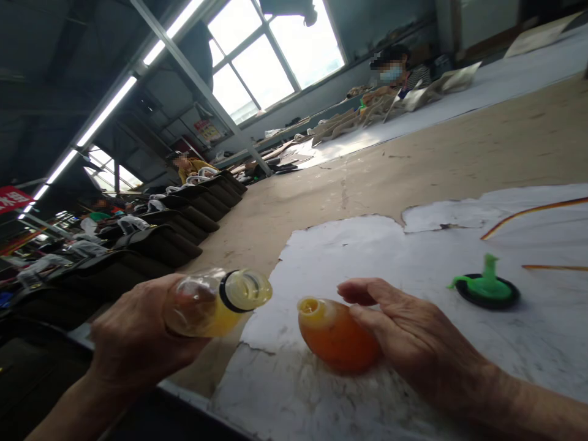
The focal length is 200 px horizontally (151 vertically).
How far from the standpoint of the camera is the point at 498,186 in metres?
0.339

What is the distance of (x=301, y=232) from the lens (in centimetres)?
45.3

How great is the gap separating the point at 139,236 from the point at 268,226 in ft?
1.126

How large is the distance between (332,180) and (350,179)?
2.55 inches

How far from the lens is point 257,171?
1.036 metres

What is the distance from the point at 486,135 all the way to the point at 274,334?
684 millimetres

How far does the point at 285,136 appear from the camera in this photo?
3.514m

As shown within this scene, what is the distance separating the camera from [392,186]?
18.71 inches

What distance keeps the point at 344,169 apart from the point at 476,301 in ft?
1.901

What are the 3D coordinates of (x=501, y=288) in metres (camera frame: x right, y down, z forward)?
(0.180, 0.080, 0.195)

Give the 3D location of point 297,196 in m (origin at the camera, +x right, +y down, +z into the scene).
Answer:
(0.008, -0.107, 0.657)

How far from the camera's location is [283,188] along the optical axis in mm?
767

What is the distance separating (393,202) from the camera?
1.374ft

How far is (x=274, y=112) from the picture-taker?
420.0 cm

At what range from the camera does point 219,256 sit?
502 mm

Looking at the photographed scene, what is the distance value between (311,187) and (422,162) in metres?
0.299

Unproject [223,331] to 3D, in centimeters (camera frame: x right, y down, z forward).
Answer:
(-10.4, 21.8, 27.8)
